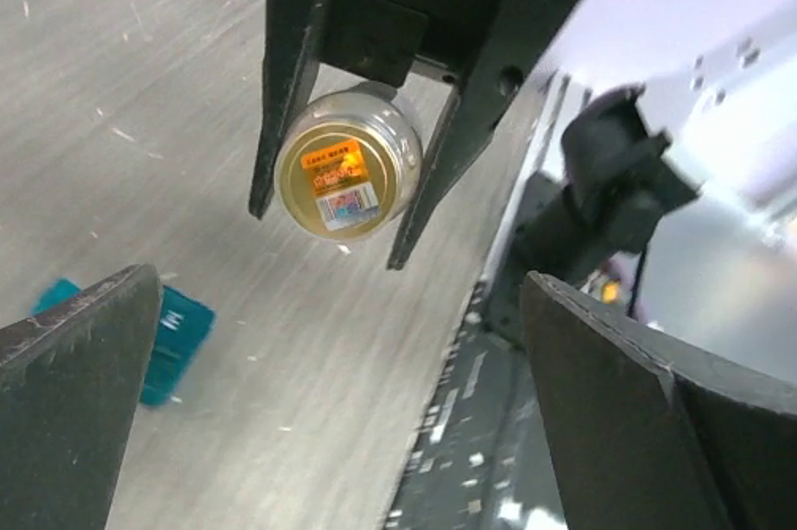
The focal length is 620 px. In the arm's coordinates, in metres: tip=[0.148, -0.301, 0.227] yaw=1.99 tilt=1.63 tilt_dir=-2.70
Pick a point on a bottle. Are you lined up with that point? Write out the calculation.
Bottle: at (349, 162)
Going straight down, the gripper lands at: (180, 527)
Error right in the image ≈ 0.004 m
Error up in the image ≈ 0.049 m
Image right, in the arm's axes = (cos(yaw), sin(yaw)) = (cos(1.99), sin(1.99)) = (-0.407, 0.913)
Image up, in the arm's axes = (-sin(yaw), cos(yaw)) = (-0.913, -0.407)
Move = error right × image right + error up × image up = 0.004 × (-0.407, 0.913) + 0.049 × (-0.913, -0.407) = (-0.046, -0.016) m
Goal = tip + move = (0.148, -0.301) + (-0.046, -0.016) = (0.102, -0.317) m
Distance to move = √((-0.046)² + (-0.016)²) = 0.049 m
Lined up (within 0.02 m)? 0.049 ≥ 0.02, so no
